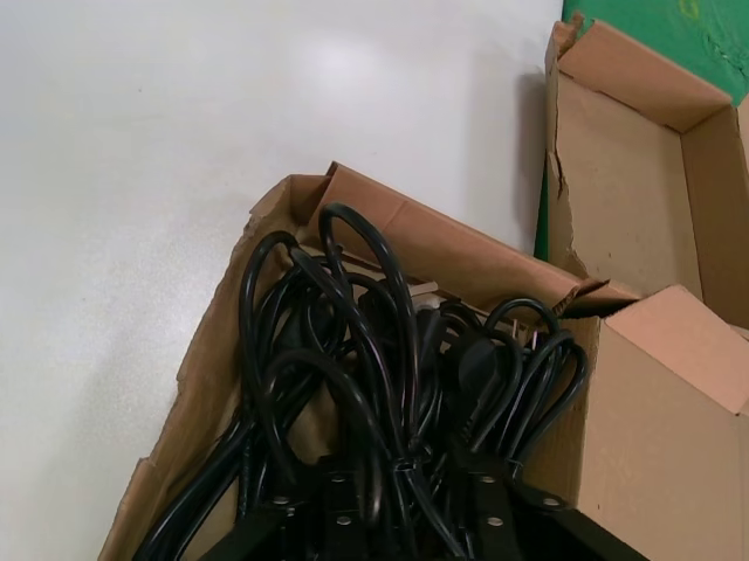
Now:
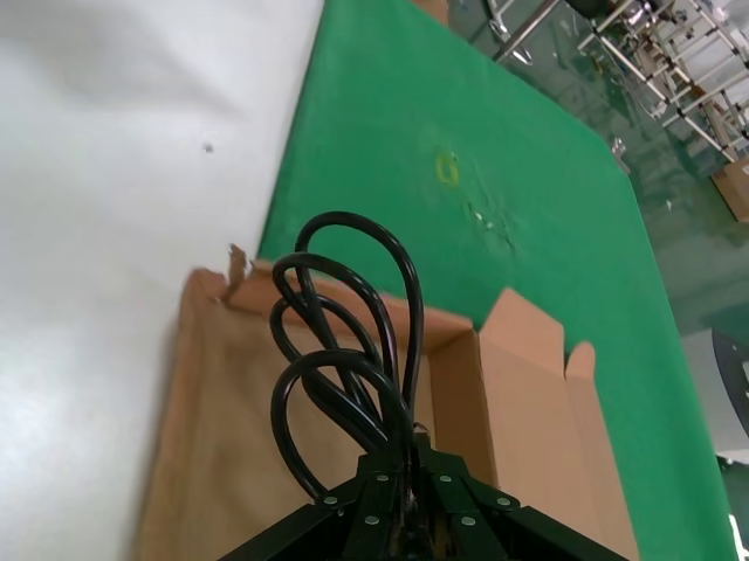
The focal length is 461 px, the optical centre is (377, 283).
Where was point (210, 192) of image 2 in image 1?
[525, 0]
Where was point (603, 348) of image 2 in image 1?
out of view
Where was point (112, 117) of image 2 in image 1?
out of view
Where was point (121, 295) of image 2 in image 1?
[488, 54]
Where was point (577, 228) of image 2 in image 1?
out of view
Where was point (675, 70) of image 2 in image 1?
out of view
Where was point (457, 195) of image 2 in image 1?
[697, 28]
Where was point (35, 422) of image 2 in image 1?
[461, 112]
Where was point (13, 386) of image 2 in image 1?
[447, 91]
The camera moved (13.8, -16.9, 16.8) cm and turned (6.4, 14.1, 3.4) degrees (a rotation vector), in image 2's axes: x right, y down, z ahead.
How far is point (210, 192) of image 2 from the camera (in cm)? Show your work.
Match in image 1: (525, 0)
Lens distortion: small
Without the rotation = (525, 0) rotated by (-6.4, -14.1, -3.4) degrees = (388, 72)
Parallax in x = 388 - 210 = 178 px
Pixels from centre = 388 - 377 = 11 px
Depth = (focal length · move right - pixels from centre · move ahead) / parallax = (461 · 13.8 - 11 · 16.8) / 178 = (6361.8 - 184.8) / 178 = 6177 / 178 = 34.7 cm
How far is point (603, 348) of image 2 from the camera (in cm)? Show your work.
Match in image 1: out of view, so can't triangulate
Depth ≈ 53.1 cm
